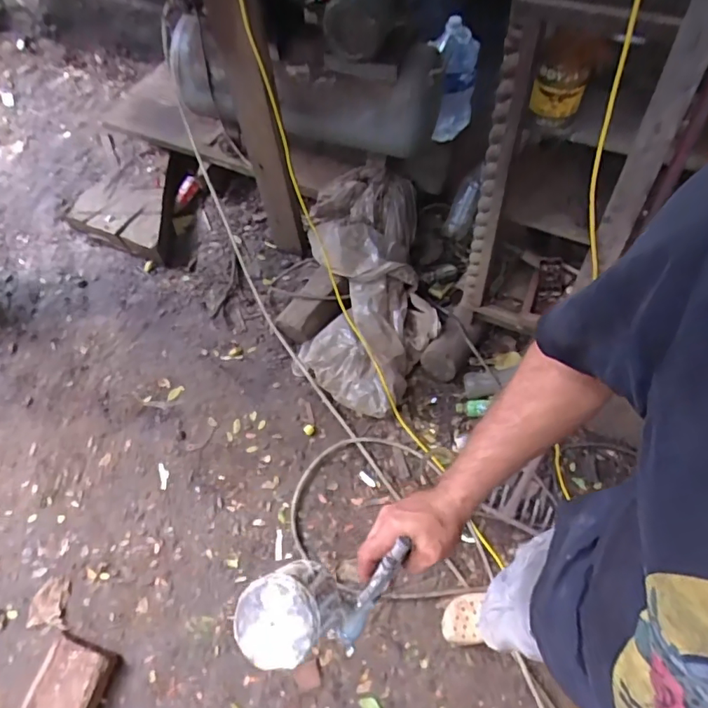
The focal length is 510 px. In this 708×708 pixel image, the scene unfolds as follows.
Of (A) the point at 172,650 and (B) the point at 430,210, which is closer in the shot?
(A) the point at 172,650

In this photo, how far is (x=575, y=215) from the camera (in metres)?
1.224

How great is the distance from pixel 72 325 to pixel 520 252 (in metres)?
1.533

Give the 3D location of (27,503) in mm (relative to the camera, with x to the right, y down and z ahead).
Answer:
(-1021, 468, 1584)

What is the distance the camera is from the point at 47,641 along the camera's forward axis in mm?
1369

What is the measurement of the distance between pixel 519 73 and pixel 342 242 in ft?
2.584

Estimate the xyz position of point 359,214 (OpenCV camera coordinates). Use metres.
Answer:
(0.018, -0.465, 1.692)

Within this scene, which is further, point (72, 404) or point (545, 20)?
point (72, 404)

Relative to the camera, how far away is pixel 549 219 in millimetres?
1246

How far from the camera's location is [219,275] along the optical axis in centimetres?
192.8

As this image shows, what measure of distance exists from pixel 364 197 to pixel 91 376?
1136 mm

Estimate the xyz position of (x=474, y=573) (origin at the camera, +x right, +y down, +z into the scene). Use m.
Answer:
(0.320, 0.582, 1.341)

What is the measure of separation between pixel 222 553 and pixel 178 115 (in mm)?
1812

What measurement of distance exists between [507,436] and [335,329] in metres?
1.109

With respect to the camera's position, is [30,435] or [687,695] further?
[30,435]

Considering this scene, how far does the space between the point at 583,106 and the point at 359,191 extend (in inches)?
35.77

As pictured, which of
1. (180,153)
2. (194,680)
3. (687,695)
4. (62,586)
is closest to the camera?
(687,695)

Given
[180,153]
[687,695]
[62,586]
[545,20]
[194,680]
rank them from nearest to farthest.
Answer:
[687,695] → [545,20] → [194,680] → [62,586] → [180,153]

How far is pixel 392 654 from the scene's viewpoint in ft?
4.244

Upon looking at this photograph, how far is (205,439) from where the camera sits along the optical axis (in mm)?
1626

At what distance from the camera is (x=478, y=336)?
1615mm

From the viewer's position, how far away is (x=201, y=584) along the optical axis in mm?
1392

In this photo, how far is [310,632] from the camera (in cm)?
44.1
